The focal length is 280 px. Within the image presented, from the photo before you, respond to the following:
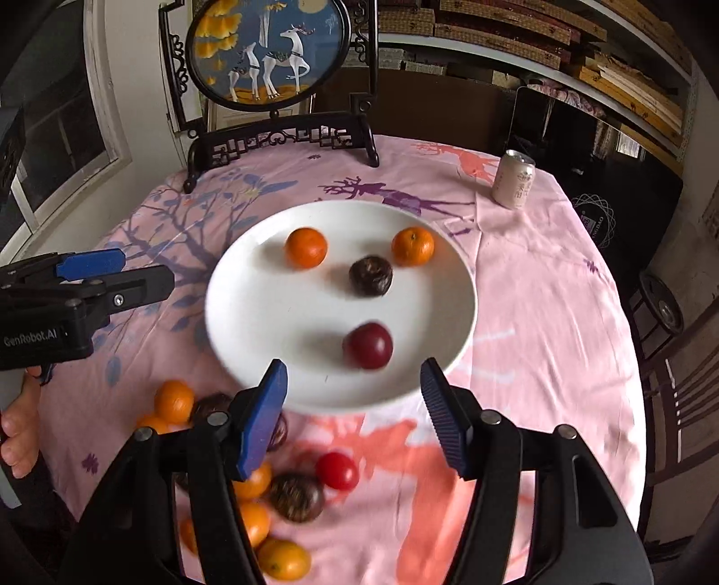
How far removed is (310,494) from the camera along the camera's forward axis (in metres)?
0.145

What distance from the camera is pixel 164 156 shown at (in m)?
1.048

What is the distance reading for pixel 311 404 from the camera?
0.596ft

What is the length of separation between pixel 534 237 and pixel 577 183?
2195mm

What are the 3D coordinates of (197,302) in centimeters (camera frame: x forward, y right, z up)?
(27.2, -17.5, -1.0)

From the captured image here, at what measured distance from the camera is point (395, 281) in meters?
0.283

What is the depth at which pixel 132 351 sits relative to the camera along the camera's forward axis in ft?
0.744

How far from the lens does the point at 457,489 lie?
6.11 inches

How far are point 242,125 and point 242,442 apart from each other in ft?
1.844

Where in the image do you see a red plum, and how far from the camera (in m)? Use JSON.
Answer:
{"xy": [369, 345], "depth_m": 0.198}

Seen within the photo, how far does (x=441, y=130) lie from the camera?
3.101ft

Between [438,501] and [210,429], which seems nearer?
[210,429]

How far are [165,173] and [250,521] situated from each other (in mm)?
1545

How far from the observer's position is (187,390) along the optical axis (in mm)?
187

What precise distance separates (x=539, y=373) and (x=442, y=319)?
112 millimetres

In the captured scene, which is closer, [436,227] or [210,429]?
[210,429]

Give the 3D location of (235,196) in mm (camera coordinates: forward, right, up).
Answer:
(411, -200, 163)

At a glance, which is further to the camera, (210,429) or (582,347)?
(582,347)

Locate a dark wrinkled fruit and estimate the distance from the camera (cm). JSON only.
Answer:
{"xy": [371, 276], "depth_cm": 25.8}
